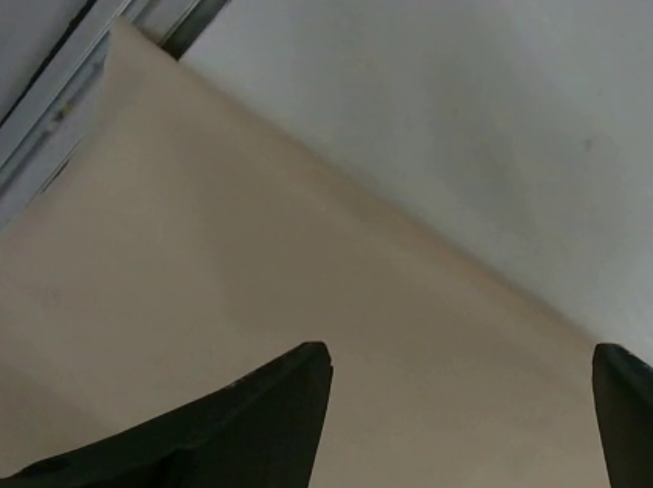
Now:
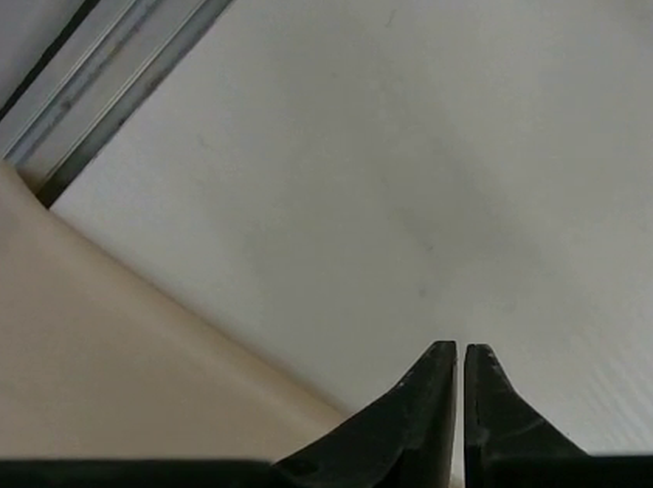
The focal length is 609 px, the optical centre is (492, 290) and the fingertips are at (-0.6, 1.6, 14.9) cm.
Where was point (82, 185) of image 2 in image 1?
[208, 43]
